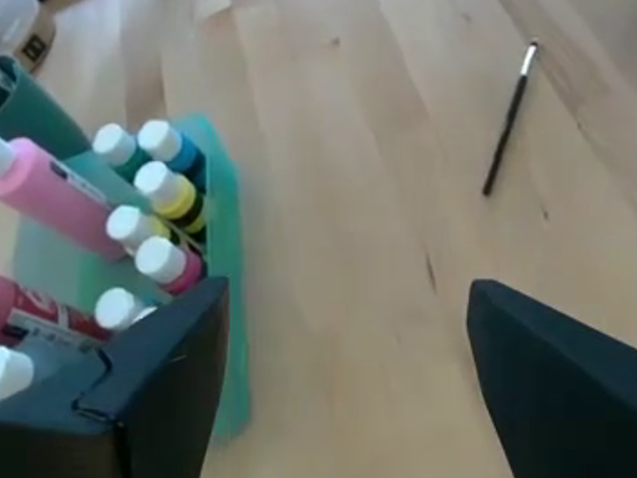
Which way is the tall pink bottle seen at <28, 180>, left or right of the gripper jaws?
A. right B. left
B.
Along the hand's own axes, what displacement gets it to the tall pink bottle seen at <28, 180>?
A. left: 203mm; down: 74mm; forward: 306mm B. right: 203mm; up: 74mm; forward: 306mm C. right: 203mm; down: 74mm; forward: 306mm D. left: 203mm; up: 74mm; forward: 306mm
A.
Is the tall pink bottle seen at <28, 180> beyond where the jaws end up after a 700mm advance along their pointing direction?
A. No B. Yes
A.
